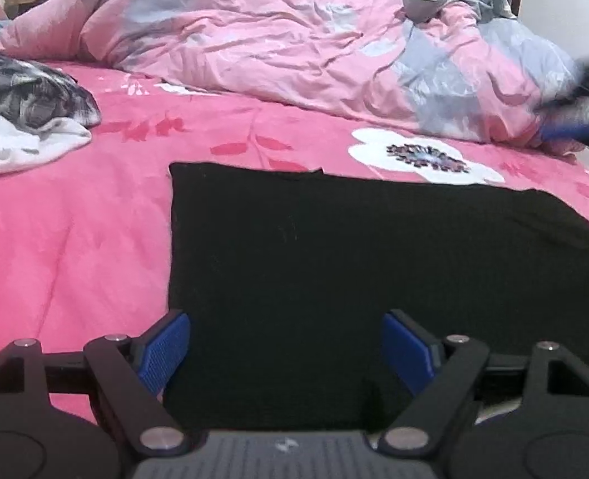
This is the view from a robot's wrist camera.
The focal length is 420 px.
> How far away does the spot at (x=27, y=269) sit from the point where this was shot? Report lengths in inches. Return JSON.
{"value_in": 7.5}
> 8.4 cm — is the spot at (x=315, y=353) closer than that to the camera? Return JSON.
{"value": false}
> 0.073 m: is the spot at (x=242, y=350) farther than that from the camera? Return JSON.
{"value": true}
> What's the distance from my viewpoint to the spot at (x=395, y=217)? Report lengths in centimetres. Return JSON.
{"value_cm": 34.2}
